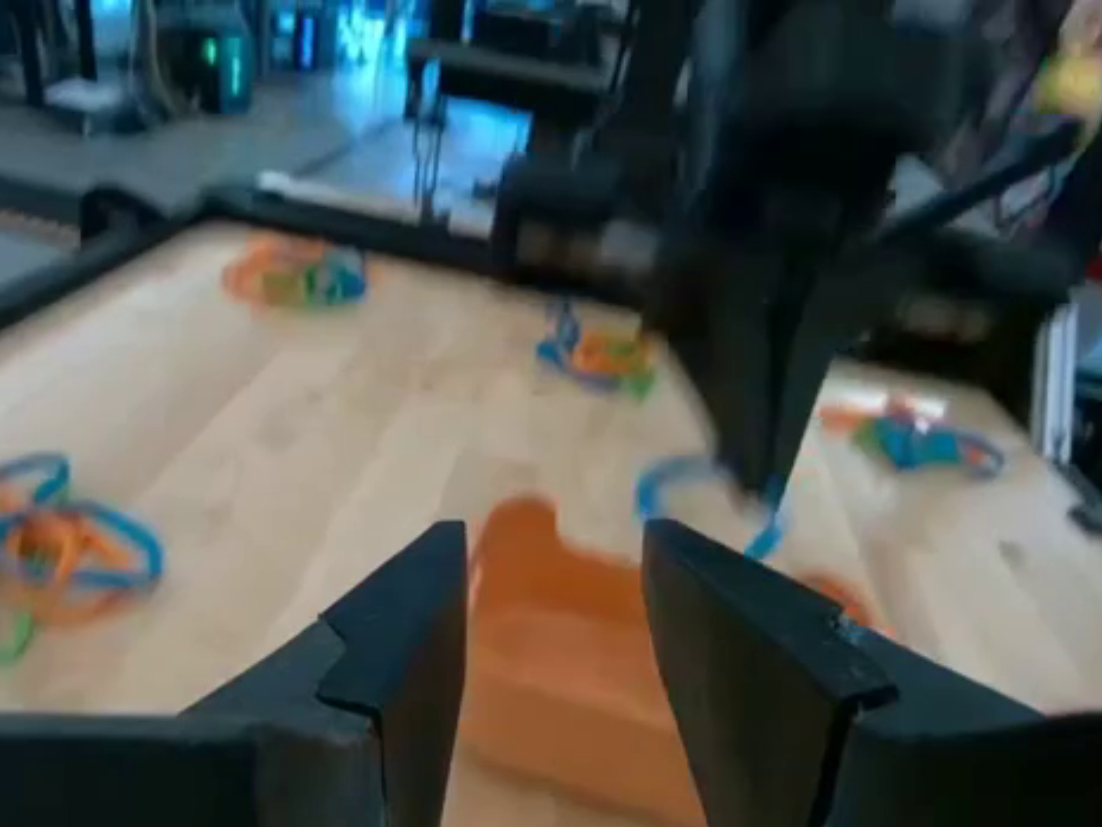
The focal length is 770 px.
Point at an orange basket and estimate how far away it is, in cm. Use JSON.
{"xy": [565, 702], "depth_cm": 23.6}
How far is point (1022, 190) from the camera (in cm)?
60.7
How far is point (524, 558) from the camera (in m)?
0.330
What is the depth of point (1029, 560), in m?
0.452
